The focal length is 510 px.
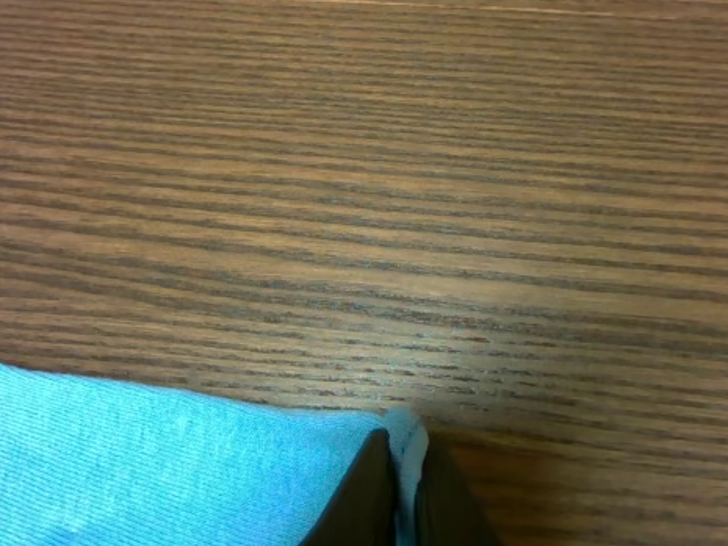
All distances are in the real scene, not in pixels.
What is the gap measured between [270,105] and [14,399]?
3.48 inches

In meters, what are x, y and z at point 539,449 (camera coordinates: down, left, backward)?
(0.035, -0.035, -0.098)

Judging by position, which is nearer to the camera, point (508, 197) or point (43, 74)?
point (508, 197)

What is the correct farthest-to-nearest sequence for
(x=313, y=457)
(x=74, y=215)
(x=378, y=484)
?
(x=74, y=215) → (x=313, y=457) → (x=378, y=484)

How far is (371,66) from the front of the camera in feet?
0.440

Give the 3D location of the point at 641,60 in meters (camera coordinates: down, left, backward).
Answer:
(-0.056, -0.072, -0.126)

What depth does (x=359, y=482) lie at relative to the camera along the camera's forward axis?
7.1cm

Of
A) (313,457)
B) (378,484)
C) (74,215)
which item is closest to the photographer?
(378,484)

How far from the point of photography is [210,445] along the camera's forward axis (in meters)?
0.105

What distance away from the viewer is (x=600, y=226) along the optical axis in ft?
0.368

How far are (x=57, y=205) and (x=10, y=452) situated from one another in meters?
0.057

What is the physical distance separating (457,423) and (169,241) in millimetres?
78

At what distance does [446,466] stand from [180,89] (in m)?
0.117

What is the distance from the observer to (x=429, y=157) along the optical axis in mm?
123

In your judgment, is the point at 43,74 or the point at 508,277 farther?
the point at 43,74

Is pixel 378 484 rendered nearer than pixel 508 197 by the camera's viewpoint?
Yes

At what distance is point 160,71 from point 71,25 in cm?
3.4

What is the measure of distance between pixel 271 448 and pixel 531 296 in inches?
2.47

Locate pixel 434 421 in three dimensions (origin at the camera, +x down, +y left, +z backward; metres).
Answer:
(0.030, -0.014, -0.102)

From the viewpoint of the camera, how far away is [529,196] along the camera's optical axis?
0.382 feet

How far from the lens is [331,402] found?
106 mm

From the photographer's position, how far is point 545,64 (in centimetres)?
12.8

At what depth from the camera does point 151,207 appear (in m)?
0.127
